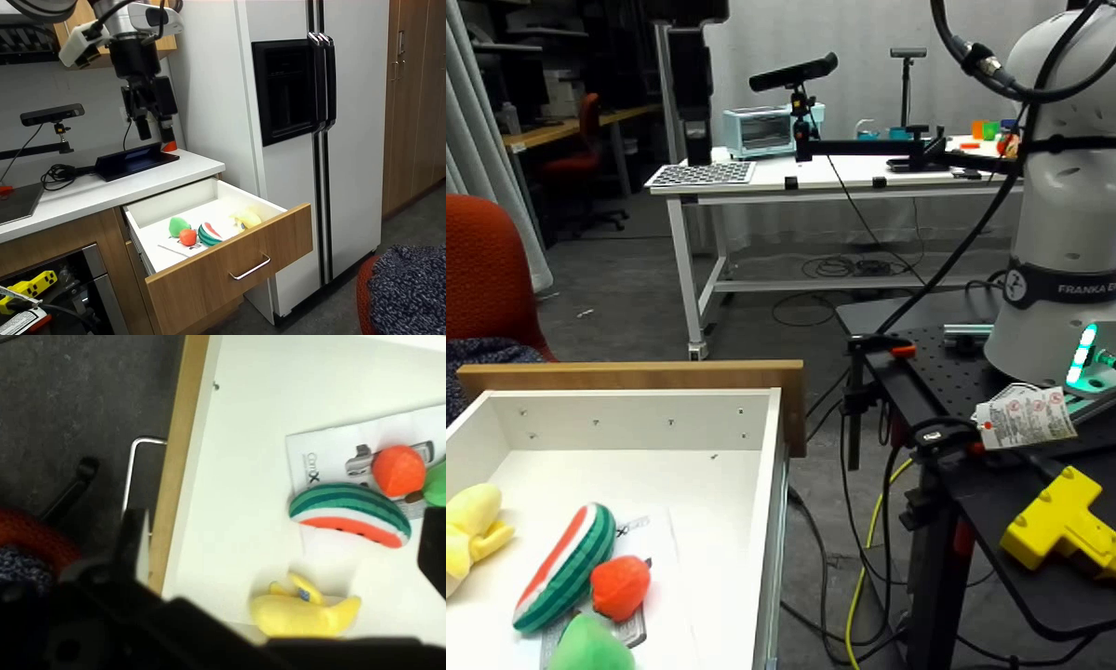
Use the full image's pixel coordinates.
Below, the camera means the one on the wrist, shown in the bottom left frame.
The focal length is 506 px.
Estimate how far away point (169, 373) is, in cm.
123.5
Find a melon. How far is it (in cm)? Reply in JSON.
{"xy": [351, 514], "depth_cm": 51.2}
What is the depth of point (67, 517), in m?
1.38
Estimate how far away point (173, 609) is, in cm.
9.6
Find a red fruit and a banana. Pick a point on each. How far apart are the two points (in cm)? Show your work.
Red fruit: pixel (397, 470), depth ~ 50.7 cm
Banana: pixel (298, 616), depth ~ 57.5 cm
Gap in the image plane ~ 18.7 cm
Depth gap = 57.5 - 50.7 = 6.8 cm
Total distance = sqrt(gap in the image plane**2 + depth gap**2) = sqrt(18.7**2 + 6.8**2) = 19.9 cm
